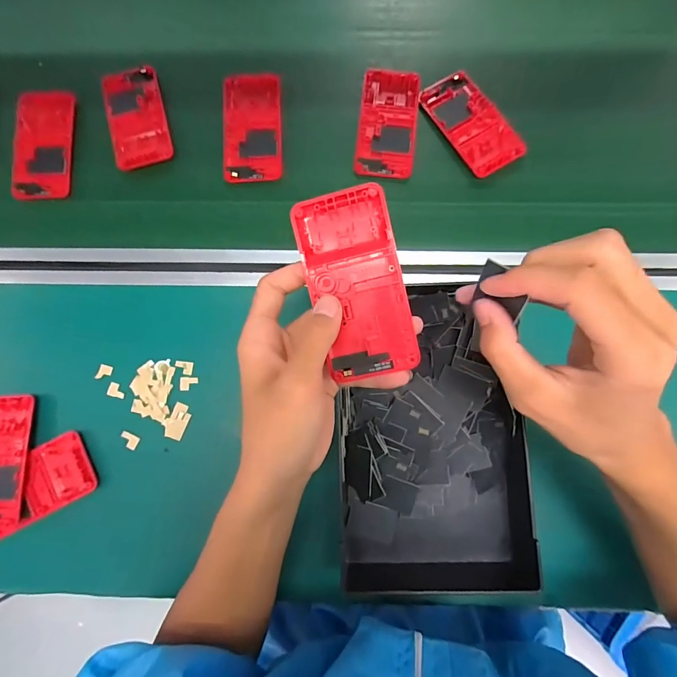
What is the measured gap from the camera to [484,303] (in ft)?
0.743

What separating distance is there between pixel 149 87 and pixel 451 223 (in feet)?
1.212

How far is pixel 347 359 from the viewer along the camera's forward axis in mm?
269

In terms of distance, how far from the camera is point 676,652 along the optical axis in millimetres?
249

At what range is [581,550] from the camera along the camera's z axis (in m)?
0.371

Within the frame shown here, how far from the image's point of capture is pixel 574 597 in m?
0.364

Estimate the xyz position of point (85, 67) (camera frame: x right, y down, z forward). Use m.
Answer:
(-0.340, -0.363, 0.532)

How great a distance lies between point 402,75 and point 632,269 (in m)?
0.362

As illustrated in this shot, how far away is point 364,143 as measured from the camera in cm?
43.0

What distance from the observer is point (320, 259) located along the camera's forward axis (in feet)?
0.862

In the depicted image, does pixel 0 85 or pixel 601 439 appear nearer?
pixel 601 439

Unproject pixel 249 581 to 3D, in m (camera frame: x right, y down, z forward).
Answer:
(-0.063, 0.172, 0.281)

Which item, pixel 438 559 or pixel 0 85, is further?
pixel 0 85

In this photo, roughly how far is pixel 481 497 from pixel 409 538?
0.251 ft

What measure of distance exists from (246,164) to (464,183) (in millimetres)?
234

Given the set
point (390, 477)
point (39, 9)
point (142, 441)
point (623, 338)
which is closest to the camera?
point (623, 338)

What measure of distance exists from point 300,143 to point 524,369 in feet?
2.029

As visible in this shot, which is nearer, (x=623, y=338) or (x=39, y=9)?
(x=623, y=338)

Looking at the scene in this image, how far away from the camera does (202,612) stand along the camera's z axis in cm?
28.9

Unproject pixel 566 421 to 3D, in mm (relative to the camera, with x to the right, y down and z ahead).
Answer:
(126, 46, 219)

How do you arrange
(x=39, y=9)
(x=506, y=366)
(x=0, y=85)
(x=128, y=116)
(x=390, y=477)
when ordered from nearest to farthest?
(x=506, y=366) → (x=390, y=477) → (x=128, y=116) → (x=0, y=85) → (x=39, y=9)

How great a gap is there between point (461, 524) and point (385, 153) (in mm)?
381

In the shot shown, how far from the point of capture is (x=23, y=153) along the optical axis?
0.436 meters
